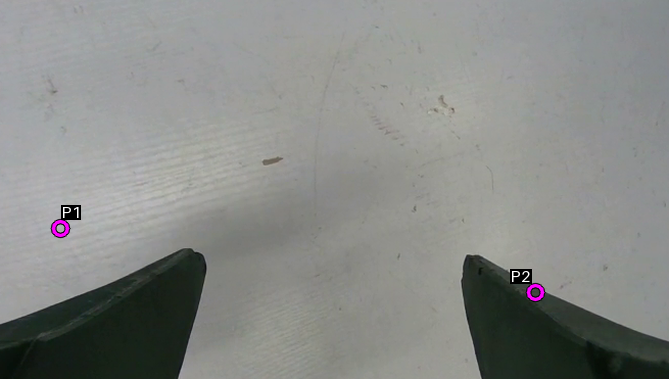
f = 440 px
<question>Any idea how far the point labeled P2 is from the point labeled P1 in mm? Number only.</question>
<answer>243</answer>
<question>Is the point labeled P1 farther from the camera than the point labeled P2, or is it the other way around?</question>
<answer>point labeled P1</answer>
